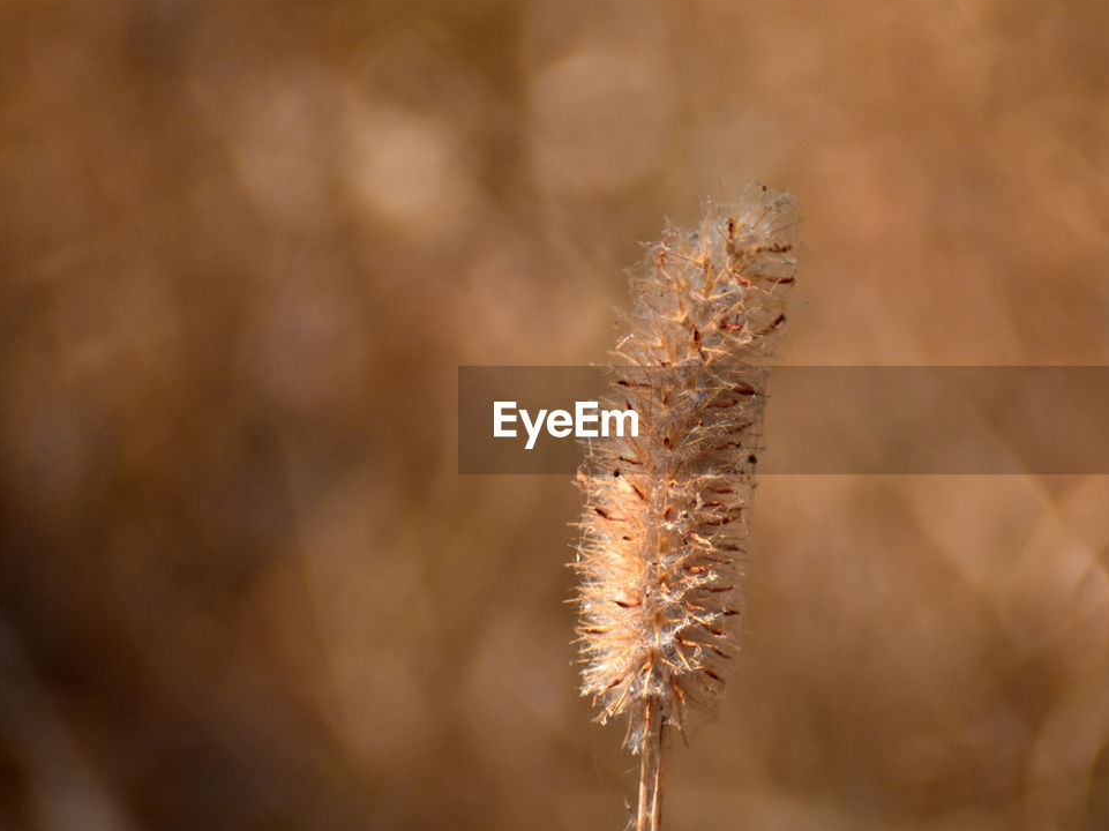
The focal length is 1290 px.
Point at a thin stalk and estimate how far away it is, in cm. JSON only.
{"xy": [647, 811], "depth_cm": 12.0}
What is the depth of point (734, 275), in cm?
11.4
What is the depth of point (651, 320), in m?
0.12
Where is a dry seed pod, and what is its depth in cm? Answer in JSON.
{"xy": [680, 463], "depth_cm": 11.4}
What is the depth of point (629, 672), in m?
0.12
